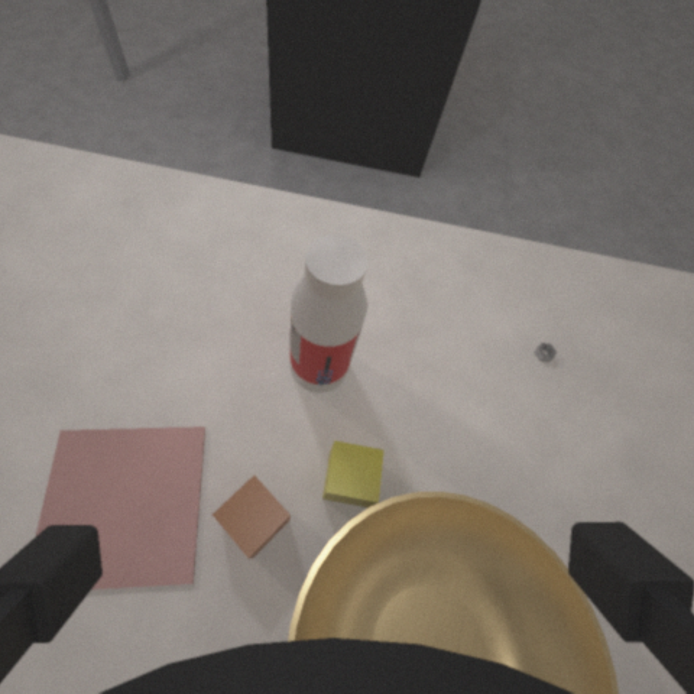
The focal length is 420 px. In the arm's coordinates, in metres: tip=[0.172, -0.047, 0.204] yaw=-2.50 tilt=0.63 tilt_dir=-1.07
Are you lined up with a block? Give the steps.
Block: at (252, 516)
Where the gripper would land, going straight down: (301, 556)
Gap right in the picture ≈ -0.028 m
Gap up in the picture ≈ 0.020 m
Picture right, in the arm's axes = (cos(yaw), sin(yaw)) = (cos(-2.50), sin(-2.50)) = (-0.801, -0.598)
Picture up, in the arm's axes = (-sin(yaw), cos(yaw)) = (0.598, -0.801)
Move = gap right × picture right + gap up × picture up = -0.028 × (-0.801, -0.598) + 0.020 × (0.598, -0.801) = (0.034, 0.001) m
Target = tip + move = (0.172, -0.047) + (0.034, 0.001) = (0.206, -0.046) m
Length of the move = √(0.034² + 0.001²) = 0.034 m
Lined up (within 0.02 m)? 0.034 ≥ 0.02, so no
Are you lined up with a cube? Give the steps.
Cube: at (353, 474)
Where the gripper would land, going straight down: (301, 556)
Gap right in the picture ≈ 0.029 m
Gap up in the picture ≈ 0.042 m
Picture right, in the arm's axes = (cos(yaw), sin(yaw)) = (cos(-2.50), sin(-2.50)) = (-0.801, -0.598)
Picture up, in the arm's axes = (-sin(yaw), cos(yaw)) = (0.598, -0.801)
Move = gap right × picture right + gap up × picture up = 0.029 × (-0.801, -0.598) + 0.042 × (0.598, -0.801) = (0.002, -0.051) m
Target = tip + move = (0.172, -0.047) + (0.002, -0.051) = (0.174, -0.098) m
Length of the move = √(0.002² + (-0.051)²) = 0.051 m
Lined up (within 0.02 m)? 0.051 ≥ 0.02, so no
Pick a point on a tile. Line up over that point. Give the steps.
Tile: at (132, 499)
Where the gripper would land, going straight down: (301, 556)
Gap right in the picture ≈ -0.103 m
Gap up in the picture ≈ 0.032 m
Picture right, in the arm's axes = (cos(yaw), sin(yaw)) = (cos(-2.50), sin(-2.50)) = (-0.801, -0.598)
Picture up, in the arm's axes = (-sin(yaw), cos(yaw)) = (0.598, -0.801)
Move = gap right × picture right + gap up × picture up = -0.103 × (-0.801, -0.598) + 0.032 × (0.598, -0.801) = (0.102, 0.036) m
Target = tip + move = (0.172, -0.047) + (0.102, 0.036) = (0.274, -0.011) m
Length of the move = √(0.102² + 0.036²) = 0.108 m
Lined up already (within 0.02 m)? 0.108 ≥ 0.02, so no
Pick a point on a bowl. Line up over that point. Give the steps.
Bowl: at (456, 590)
Where the gripper would land, going straight down: (301, 556)
Gap right in the picture ≈ 0.091 m
Gap up in the picture ≈ -0.018 m
Picture right, in the arm's axes = (cos(yaw), sin(yaw)) = (cos(-2.50), sin(-2.50)) = (-0.801, -0.598)
Picture up, in the arm's axes = (-sin(yaw), cos(yaw)) = (0.598, -0.801)
Move = gap right × picture right + gap up × picture up = 0.091 × (-0.801, -0.598) + (-0.018) × (0.598, -0.801) = (-0.084, -0.040) m
Target = tip + move = (0.172, -0.047) + (-0.084, -0.040) = (0.088, -0.087) m
Length of the move = √((-0.084)² + (-0.040)²) = 0.093 m
Lined up already (within 0.02 m)? 0.093 ≥ 0.02, so no
